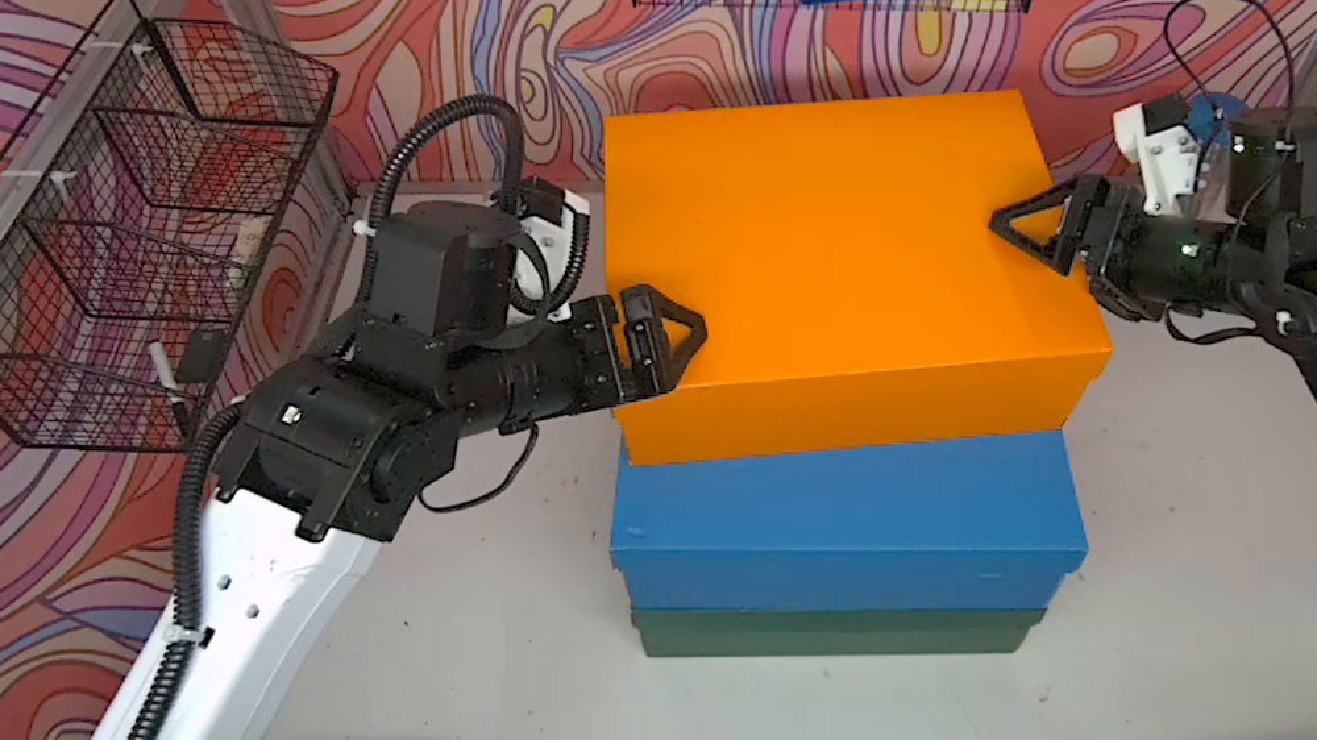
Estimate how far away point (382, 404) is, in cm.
43.8
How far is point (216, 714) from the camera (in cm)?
38.5
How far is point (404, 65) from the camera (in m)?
1.121
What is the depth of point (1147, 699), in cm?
85.0
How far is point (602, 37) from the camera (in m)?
1.099
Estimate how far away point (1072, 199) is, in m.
0.629
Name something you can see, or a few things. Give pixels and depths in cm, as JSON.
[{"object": "green shoebox", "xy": [665, 631], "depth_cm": 80.3}]
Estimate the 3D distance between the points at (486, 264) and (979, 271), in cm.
35.7
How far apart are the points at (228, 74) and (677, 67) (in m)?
0.470
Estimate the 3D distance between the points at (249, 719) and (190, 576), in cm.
6.6
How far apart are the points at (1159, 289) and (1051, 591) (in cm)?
26.5
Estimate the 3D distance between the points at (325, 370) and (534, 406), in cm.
11.6
